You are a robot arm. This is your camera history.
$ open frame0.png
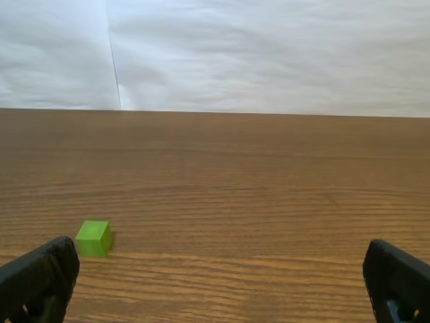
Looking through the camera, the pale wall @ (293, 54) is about 57 cm away.
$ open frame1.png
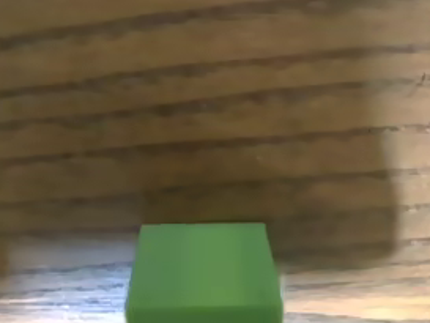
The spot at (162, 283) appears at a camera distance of 8 cm.
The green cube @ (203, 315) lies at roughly 8 cm from the camera.
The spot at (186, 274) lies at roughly 9 cm from the camera.
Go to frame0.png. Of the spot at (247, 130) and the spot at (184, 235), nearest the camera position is the spot at (184, 235).
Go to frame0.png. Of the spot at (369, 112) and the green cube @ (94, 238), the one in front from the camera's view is the green cube @ (94, 238).
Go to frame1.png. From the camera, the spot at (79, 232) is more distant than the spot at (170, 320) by 3 cm.
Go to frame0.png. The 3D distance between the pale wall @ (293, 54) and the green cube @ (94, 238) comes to 48 cm.
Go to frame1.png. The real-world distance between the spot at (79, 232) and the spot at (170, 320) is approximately 4 cm.
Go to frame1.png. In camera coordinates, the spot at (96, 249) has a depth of 12 cm.
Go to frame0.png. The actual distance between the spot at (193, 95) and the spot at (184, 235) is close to 37 cm.
